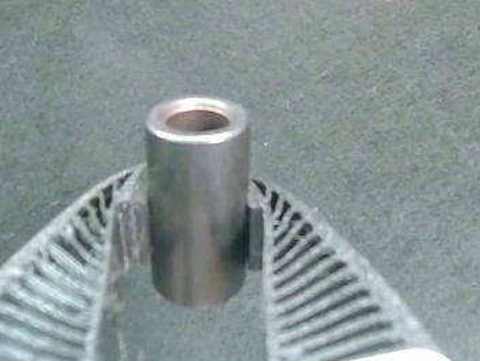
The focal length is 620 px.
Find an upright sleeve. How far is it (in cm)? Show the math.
Location: (197, 197)
Edge pixels: (149, 203), (248, 199)
Span in pixels = √((248 - 149)² + (203 - 199)²) = 99 px
Physical span ≈ 1.8 cm
Depth = focal length · physical span / span in pixels = 620 · 1.8 / 99 = 11.3 cm
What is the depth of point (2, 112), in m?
0.199
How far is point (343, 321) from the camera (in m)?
0.092
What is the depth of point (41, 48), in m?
0.209
